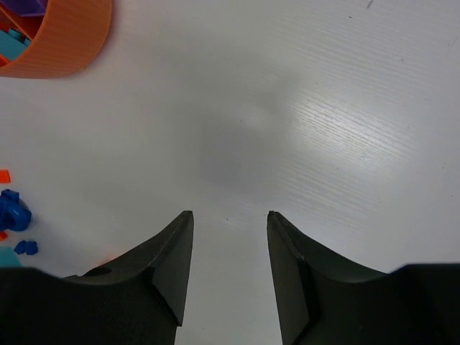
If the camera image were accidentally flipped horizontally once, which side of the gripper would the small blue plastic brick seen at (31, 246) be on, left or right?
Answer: Right.
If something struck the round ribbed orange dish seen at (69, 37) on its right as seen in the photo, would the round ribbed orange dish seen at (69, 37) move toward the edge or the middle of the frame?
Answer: The edge.
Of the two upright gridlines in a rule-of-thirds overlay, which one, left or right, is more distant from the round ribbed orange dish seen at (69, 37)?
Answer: Right.
